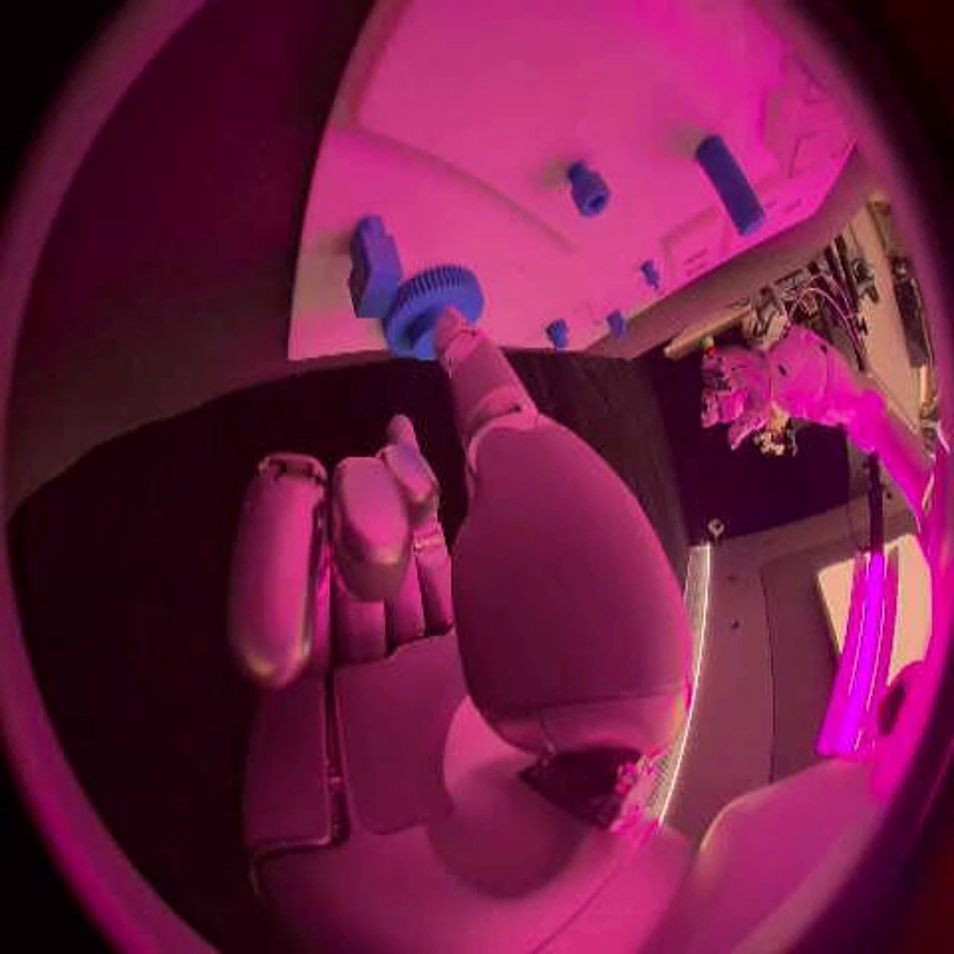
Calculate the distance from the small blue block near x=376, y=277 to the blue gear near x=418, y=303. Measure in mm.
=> 49 millimeters
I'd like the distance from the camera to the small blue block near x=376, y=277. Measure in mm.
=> 80 millimeters
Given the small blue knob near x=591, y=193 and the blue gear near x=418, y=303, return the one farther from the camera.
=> The blue gear
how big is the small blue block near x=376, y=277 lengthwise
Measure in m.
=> 0.032 meters
